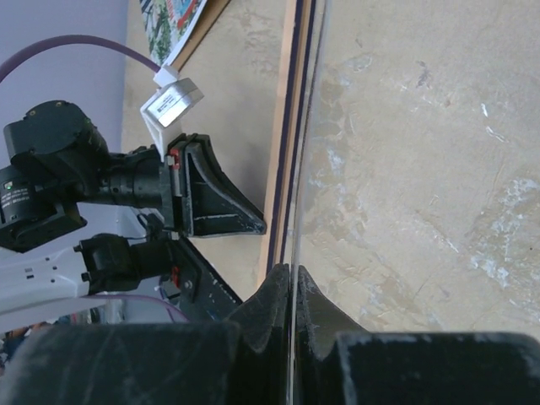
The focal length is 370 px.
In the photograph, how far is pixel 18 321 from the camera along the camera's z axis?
2.346 feet

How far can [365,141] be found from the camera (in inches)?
12.42

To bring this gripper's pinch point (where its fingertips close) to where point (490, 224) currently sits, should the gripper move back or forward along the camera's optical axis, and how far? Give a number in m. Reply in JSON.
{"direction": "forward", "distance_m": 0.094}

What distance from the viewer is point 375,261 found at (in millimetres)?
323

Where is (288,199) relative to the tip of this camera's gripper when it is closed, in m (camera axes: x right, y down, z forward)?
(0.013, -0.031, 0.251)

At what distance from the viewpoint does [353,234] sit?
0.34 meters

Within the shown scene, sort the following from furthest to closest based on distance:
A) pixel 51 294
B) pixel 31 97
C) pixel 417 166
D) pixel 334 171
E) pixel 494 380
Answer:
pixel 31 97 > pixel 51 294 > pixel 334 171 > pixel 417 166 > pixel 494 380

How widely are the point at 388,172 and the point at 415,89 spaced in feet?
0.23

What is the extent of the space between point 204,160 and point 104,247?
0.953ft

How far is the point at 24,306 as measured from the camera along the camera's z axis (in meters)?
0.51

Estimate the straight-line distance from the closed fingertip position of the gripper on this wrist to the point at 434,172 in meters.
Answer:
0.17

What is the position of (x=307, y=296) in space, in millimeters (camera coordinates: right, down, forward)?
(11, 26, 101)

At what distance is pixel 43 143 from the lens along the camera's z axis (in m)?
0.32

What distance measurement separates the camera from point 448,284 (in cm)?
27.0

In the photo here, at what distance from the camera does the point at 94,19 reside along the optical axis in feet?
2.24

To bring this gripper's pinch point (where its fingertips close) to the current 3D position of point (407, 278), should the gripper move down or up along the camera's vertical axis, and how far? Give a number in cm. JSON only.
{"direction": "down", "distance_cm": 3.5}

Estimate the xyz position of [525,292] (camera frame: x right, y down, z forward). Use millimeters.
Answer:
(170, 60, 229)

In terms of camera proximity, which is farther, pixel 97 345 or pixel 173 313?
pixel 173 313

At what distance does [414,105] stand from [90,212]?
0.77m

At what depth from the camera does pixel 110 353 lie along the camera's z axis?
33 mm

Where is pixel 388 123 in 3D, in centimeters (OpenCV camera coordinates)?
(9.8, -6.5, 29.5)

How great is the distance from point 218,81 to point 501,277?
1.286 feet

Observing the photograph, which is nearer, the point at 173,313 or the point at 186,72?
the point at 186,72

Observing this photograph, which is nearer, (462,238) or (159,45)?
(462,238)

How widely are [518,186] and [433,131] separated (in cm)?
7.1

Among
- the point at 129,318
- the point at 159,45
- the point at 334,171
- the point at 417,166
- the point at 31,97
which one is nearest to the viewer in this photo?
the point at 417,166

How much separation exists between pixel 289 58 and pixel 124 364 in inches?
14.16
